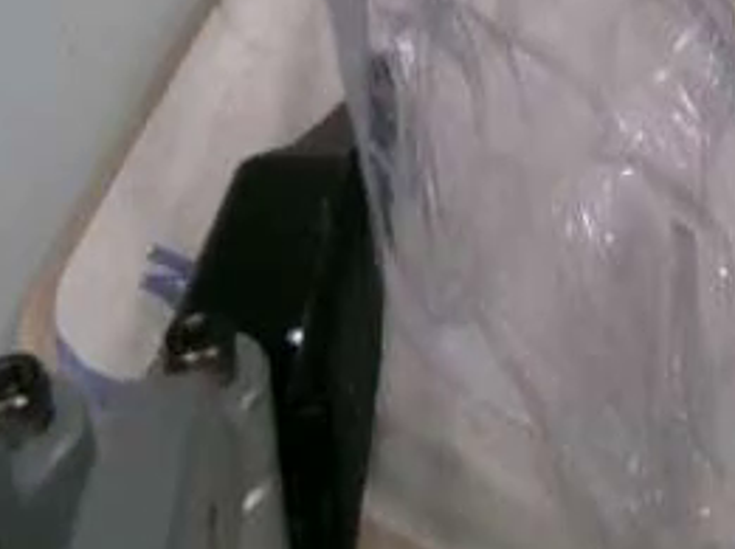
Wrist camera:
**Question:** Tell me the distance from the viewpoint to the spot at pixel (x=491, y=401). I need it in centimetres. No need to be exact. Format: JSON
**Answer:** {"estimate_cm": 13}

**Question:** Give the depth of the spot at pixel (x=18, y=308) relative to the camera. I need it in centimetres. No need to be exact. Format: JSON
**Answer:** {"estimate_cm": 12}

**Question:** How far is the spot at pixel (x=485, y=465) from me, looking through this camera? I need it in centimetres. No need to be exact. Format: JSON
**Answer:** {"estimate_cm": 12}

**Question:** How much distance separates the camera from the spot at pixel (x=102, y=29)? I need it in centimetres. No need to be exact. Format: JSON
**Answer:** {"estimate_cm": 14}

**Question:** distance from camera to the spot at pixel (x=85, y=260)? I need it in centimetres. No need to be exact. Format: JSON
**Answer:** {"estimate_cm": 12}

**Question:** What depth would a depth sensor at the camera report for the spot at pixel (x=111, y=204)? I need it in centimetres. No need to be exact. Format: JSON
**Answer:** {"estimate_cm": 13}

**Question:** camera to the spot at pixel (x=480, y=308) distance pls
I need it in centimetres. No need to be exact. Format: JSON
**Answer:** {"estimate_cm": 13}

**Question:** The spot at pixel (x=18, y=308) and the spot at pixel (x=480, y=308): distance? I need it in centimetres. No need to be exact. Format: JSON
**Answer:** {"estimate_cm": 6}

